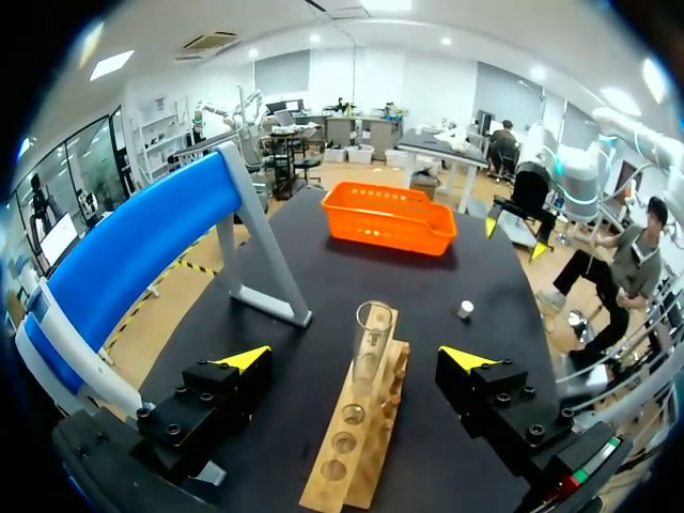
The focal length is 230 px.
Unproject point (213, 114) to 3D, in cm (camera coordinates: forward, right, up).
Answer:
(339.0, -304.6, 333.1)

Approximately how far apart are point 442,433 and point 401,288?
0.264 metres

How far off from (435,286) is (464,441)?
0.287 m

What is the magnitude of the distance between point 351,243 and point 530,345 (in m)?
0.438

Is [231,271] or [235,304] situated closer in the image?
[231,271]

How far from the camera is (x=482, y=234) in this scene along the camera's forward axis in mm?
573

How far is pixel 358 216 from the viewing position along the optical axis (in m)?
0.458

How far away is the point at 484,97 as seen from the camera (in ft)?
10.689

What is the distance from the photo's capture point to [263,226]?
0.244 m

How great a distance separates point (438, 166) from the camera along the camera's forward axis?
2711 millimetres

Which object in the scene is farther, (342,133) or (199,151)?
(342,133)

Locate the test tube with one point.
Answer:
(373,335)

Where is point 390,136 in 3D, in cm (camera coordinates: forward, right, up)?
(326.1, 61.6, 216.7)

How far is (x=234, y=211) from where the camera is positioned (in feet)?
0.704

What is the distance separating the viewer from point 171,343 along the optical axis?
291 mm

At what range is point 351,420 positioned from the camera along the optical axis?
0.175 meters

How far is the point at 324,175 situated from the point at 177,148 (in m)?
3.308

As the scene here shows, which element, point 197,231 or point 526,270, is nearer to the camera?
point 197,231
